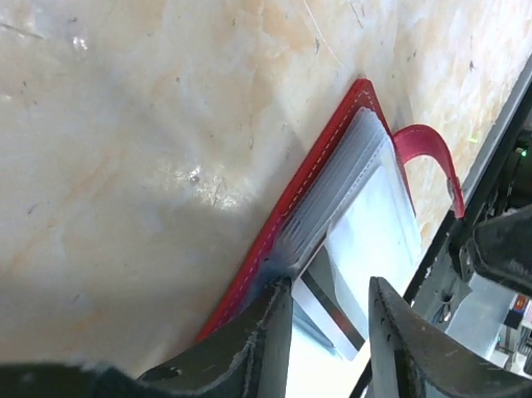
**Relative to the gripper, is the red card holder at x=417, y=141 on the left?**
No

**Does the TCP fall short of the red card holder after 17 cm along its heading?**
No

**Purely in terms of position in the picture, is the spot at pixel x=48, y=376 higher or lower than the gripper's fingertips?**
Lower

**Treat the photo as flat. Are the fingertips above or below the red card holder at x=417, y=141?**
Below

